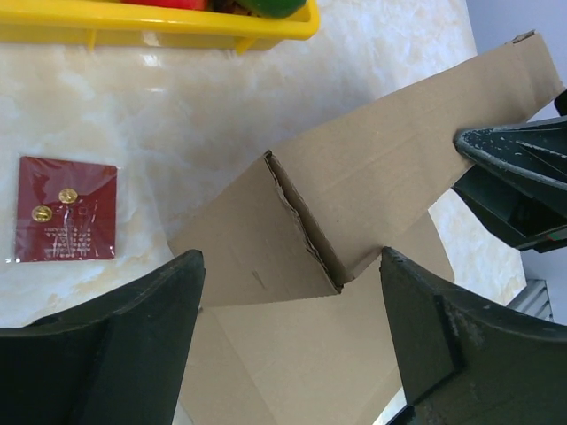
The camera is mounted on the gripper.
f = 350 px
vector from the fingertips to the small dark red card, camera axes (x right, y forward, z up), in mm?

(-155, 85, 10)

